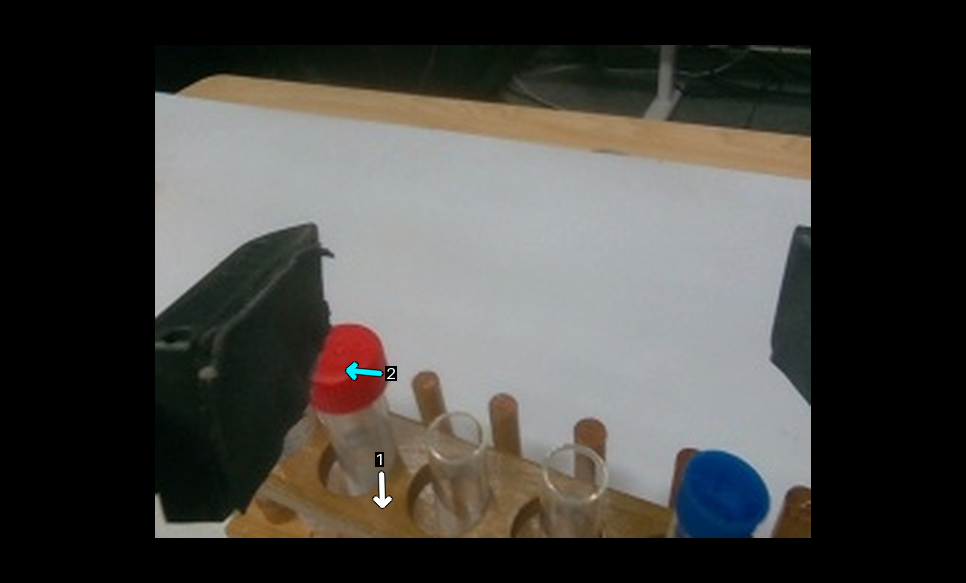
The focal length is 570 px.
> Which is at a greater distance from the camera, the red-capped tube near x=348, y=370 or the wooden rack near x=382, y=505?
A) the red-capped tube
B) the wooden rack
B
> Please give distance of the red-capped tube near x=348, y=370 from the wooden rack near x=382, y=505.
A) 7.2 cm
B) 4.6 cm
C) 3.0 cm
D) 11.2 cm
B
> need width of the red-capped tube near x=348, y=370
1.7 cm
